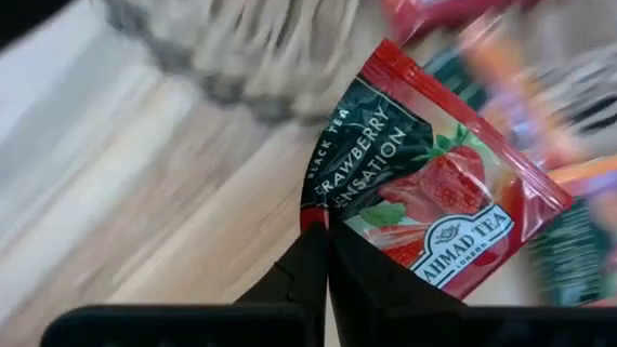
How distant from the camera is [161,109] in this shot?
0.146 m

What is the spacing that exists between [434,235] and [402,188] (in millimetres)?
18

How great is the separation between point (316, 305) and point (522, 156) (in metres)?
0.083

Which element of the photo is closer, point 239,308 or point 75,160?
point 239,308

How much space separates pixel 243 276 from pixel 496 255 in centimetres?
9.6

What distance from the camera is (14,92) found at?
149 mm

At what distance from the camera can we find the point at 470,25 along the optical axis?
5.29 inches

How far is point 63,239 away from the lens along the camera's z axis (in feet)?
0.499

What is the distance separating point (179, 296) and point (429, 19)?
152 mm

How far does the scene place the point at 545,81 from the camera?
5.28 inches

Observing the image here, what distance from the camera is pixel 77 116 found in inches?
5.84

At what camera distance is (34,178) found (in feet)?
0.496

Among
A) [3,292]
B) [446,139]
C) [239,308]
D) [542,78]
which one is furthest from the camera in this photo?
[3,292]

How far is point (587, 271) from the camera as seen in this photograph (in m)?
0.136

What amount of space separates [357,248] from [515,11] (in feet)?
0.373

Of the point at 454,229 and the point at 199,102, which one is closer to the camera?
the point at 454,229

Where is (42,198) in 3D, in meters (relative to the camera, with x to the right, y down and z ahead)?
(-0.119, 0.011, 0.151)

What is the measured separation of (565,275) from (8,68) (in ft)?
0.810

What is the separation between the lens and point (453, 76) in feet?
0.444

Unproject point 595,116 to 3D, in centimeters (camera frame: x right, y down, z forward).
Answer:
(10.8, -2.2, 13.4)

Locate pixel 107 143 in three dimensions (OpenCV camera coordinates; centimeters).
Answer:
(-8.7, -1.3, 14.8)

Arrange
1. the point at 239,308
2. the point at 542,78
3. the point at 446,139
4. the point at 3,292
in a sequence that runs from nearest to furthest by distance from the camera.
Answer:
the point at 239,308 → the point at 446,139 → the point at 542,78 → the point at 3,292

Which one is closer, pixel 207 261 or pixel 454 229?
pixel 454 229
